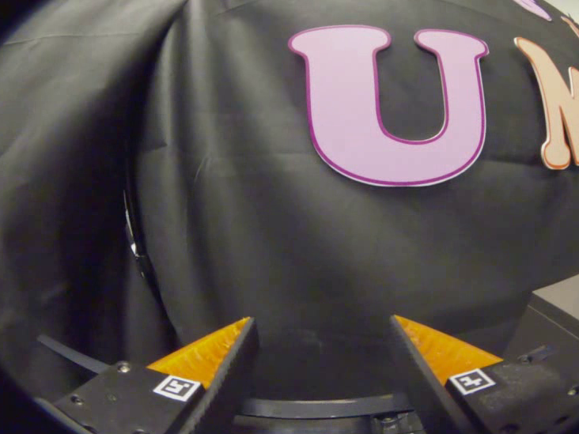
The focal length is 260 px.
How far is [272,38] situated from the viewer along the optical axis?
276 mm

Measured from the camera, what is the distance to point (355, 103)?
0.284 meters

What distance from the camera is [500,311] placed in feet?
1.031

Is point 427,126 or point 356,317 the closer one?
point 427,126

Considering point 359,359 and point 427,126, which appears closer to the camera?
point 427,126

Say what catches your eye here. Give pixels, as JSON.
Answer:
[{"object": "dark cable", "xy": [134, 232]}]

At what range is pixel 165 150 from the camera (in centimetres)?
32.1

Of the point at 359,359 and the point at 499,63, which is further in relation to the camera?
the point at 359,359

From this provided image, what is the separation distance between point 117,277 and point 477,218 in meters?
0.526

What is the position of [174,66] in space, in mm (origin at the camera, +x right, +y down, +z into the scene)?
(-179, -248, 290)

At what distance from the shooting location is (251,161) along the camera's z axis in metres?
0.320

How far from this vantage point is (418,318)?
0.337 meters

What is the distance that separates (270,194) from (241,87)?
0.170 meters

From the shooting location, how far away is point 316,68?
27.9 cm

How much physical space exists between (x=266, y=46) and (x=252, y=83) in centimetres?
7.0

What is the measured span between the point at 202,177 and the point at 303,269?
195 mm

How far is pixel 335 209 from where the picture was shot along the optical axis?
1.046ft

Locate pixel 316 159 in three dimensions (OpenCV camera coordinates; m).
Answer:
(0.032, -0.082, 0.311)
